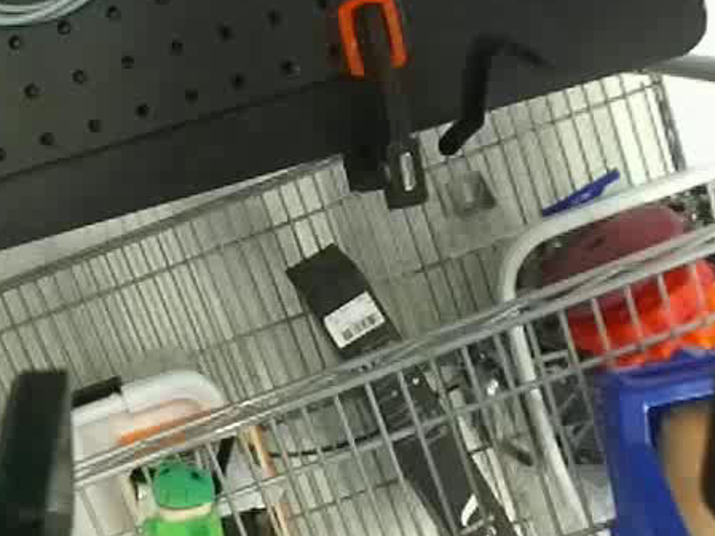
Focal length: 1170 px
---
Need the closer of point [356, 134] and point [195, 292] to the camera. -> I'd say point [356, 134].
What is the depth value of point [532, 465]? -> Its depth is about 1.30 metres.
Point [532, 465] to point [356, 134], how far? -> Estimated: 0.75 metres.
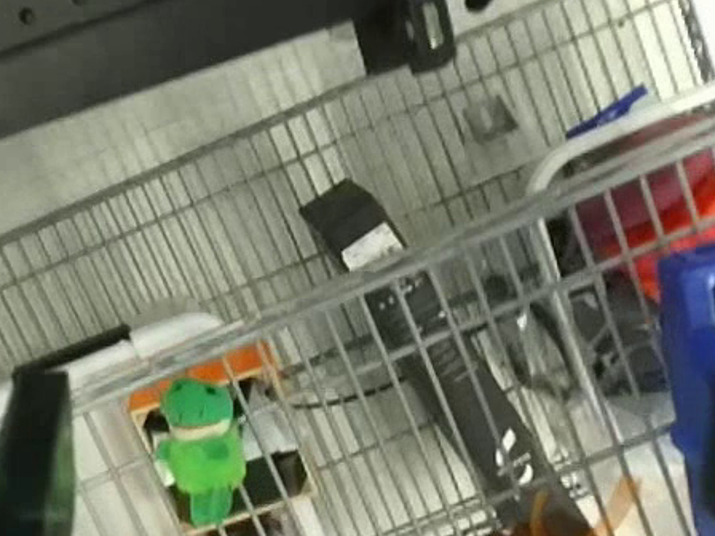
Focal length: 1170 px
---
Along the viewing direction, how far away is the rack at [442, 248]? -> Somewhere near 0.65 metres.
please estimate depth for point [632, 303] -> Point [632, 303] sits about 1.15 metres away.
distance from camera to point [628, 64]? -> Depth: 1.25 metres.
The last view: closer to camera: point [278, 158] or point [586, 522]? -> Pretty sure it's point [586, 522].
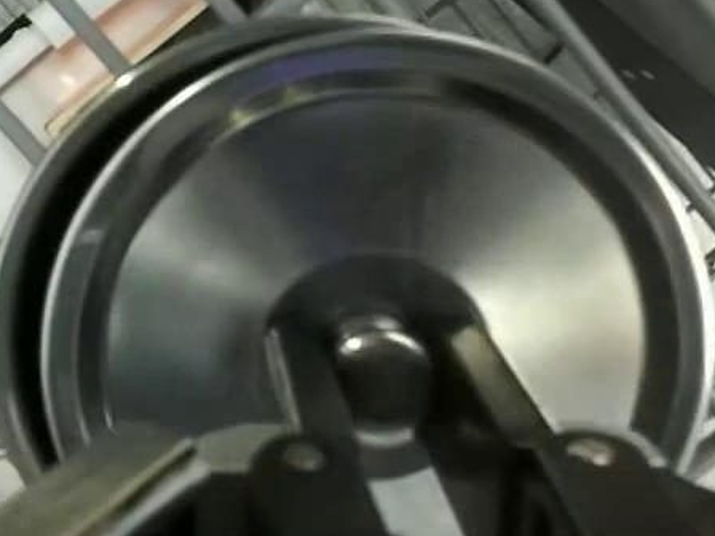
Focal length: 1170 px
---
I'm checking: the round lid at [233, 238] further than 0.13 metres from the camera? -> Yep
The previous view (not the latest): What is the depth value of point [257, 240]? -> Roughly 1.25 metres.
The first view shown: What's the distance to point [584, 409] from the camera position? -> I'd estimate 1.23 metres.
